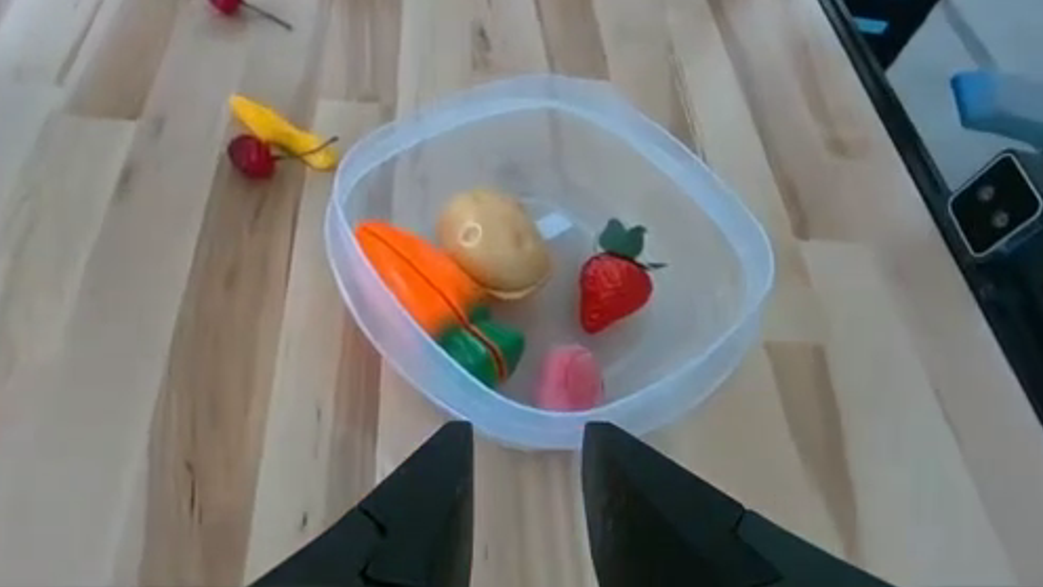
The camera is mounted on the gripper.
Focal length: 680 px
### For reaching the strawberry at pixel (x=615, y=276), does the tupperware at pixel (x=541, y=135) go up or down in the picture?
down

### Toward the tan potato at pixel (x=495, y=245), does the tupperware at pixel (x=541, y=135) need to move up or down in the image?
down

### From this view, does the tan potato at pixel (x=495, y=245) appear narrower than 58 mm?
yes

